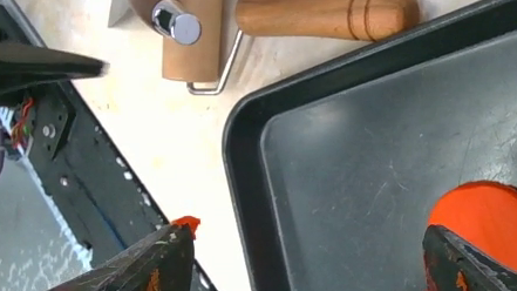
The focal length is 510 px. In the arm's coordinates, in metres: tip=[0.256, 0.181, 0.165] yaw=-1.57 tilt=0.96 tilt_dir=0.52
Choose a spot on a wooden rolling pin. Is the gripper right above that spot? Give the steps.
Wooden rolling pin: pixel (347, 14)
Spot straight below the gripper: (468, 188)
Offset right in the picture ≈ -0.062 m
Offset up in the picture ≈ 0.094 m
Picture right, in the arm's axes = (cos(yaw), sin(yaw)) = (cos(-1.57), sin(-1.57)) = (0.001, -1.000)
Picture up, in the arm's axes = (-sin(yaw), cos(yaw)) = (1.000, 0.001)
Move = offset right × picture right + offset up × picture up = -0.062 × (0.001, -1.000) + 0.094 × (1.000, 0.001) = (0.094, 0.062) m
Goal = tip + move = (0.256, 0.181) + (0.094, 0.062) = (0.350, 0.243) m
Length of the move = √(0.094² + 0.062²) = 0.113 m
Lined up (within 0.02 m)? 0.113 ≥ 0.02, so no
